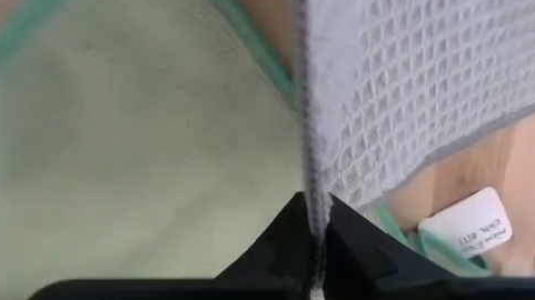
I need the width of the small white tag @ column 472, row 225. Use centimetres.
4.0 cm.
